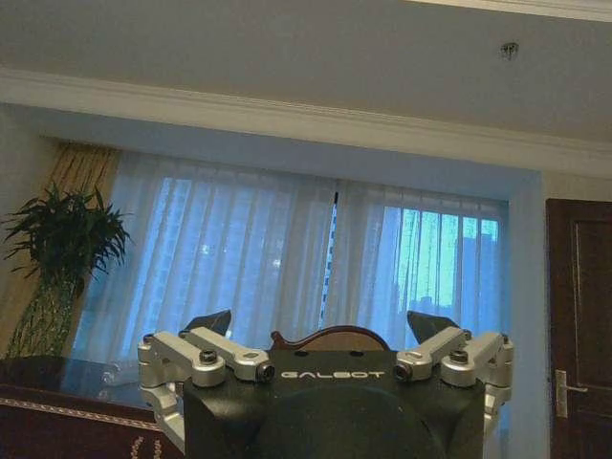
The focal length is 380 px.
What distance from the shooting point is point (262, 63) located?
7.163 ft

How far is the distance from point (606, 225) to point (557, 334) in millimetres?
703

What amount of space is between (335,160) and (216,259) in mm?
1339

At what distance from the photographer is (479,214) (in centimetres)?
331.4

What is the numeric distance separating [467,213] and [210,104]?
234.2 centimetres

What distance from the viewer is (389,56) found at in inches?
77.45

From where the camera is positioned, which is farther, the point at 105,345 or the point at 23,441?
the point at 105,345

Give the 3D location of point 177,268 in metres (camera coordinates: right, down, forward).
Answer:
(-1.081, 0.309, 3.249)

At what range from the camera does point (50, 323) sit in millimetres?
2387

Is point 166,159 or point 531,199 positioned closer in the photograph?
point 531,199

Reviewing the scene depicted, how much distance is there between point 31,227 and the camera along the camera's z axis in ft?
8.448

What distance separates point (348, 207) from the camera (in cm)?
336.6

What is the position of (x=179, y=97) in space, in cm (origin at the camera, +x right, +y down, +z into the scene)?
(-85.4, -94.8, 259.7)

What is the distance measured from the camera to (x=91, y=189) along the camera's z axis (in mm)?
3231

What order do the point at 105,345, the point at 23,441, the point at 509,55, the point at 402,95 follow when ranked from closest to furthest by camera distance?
the point at 23,441
the point at 509,55
the point at 402,95
the point at 105,345

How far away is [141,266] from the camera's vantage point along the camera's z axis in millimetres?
3258

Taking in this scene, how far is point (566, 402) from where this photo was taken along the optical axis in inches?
77.98

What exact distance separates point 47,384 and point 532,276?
8.467 ft

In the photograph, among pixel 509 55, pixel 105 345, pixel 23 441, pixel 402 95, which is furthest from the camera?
pixel 105 345

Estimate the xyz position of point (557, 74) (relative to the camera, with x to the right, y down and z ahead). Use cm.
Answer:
(131.2, -81.3, 189.5)

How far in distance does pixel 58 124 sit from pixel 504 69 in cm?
312.0

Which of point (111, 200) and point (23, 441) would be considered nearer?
point (23, 441)

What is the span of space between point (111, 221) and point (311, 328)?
1.739 m
